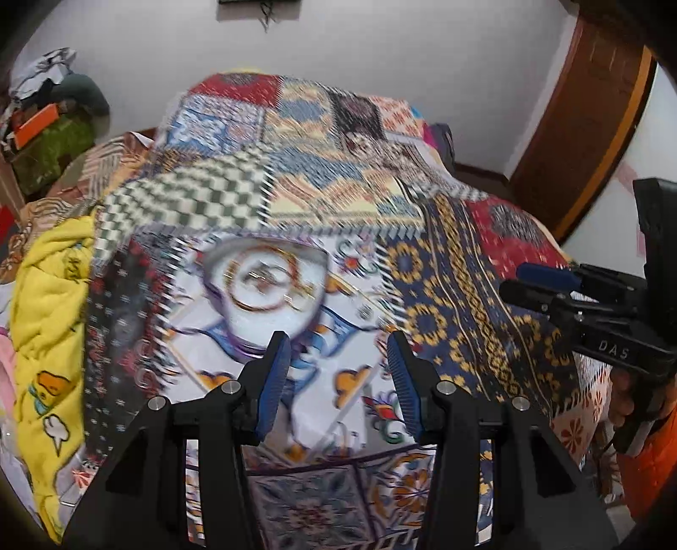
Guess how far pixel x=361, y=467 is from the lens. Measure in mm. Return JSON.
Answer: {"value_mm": 128}
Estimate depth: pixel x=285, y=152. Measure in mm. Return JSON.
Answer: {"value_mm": 313}
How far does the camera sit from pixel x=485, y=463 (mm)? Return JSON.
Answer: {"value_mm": 130}
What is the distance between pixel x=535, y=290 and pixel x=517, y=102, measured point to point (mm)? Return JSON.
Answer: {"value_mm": 2095}
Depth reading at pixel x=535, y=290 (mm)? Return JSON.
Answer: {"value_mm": 134}
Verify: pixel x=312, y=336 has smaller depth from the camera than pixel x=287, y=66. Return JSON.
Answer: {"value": true}
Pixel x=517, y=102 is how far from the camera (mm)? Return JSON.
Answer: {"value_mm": 1279}
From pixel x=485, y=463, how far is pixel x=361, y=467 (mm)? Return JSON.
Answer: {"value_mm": 97}
